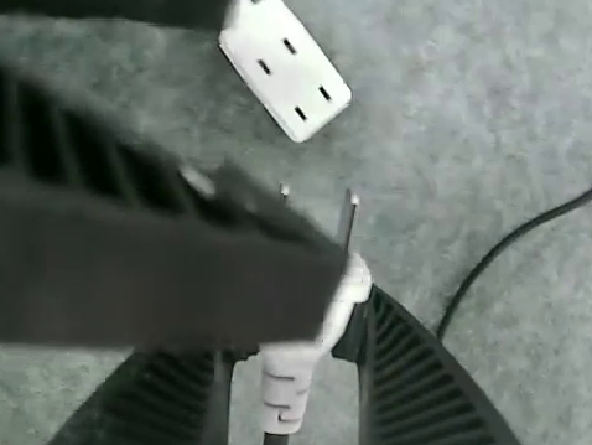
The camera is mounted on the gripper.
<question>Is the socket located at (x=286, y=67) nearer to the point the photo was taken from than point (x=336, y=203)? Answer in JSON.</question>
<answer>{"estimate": true}</answer>
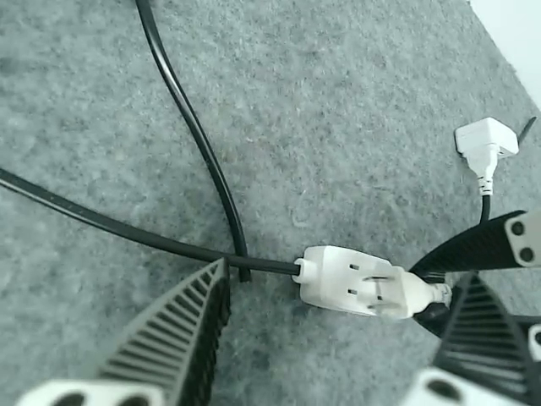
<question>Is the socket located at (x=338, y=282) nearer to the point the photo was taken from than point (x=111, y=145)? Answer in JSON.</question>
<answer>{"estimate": false}</answer>
